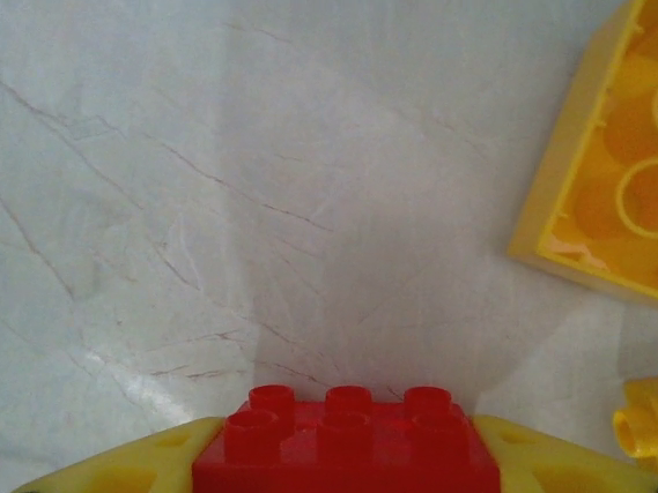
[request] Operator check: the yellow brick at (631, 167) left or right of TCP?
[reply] right
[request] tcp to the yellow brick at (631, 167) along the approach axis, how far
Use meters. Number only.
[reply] 0.007
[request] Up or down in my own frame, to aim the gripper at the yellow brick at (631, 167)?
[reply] up
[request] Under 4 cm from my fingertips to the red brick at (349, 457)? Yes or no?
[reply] yes
